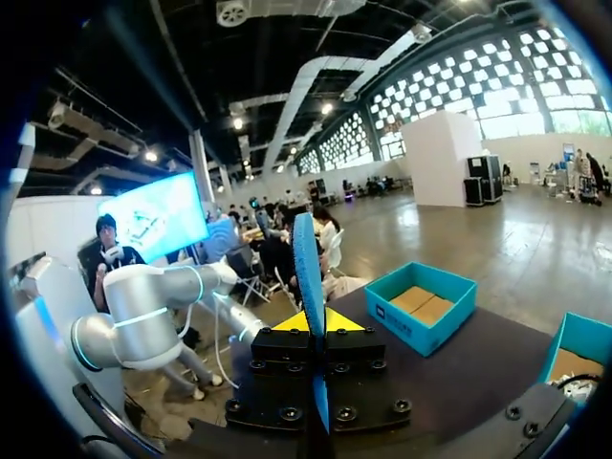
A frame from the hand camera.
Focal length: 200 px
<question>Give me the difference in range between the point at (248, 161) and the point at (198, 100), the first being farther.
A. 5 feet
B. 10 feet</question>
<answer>B.</answer>
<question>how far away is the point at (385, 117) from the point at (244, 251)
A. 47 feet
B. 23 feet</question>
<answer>B.</answer>
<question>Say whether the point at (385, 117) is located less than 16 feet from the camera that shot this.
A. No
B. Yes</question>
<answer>A.</answer>
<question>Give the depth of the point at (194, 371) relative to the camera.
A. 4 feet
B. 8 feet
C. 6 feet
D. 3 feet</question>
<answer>A.</answer>
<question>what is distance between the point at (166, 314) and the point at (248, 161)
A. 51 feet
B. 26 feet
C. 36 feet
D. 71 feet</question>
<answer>B.</answer>
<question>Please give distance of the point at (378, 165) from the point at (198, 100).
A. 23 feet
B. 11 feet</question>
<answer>A.</answer>
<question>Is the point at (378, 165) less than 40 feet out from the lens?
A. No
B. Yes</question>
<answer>B.</answer>
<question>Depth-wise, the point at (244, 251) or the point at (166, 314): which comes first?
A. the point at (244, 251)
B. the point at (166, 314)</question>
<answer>B.</answer>
